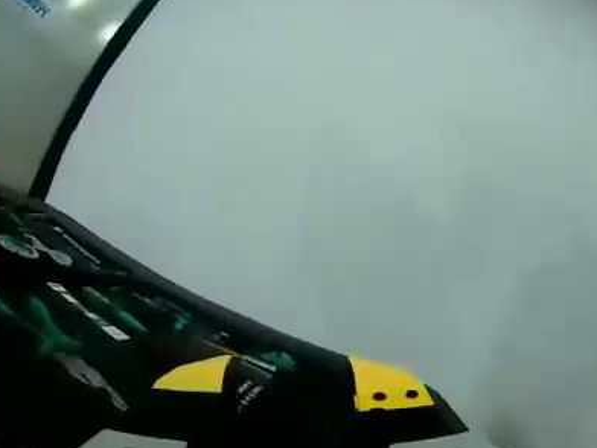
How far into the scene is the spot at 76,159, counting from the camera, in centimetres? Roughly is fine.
85

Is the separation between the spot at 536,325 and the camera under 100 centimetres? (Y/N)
Y

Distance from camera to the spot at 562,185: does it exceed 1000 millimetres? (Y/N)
N

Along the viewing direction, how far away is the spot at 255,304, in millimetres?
653

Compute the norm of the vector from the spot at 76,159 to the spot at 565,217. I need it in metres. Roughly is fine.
1.37

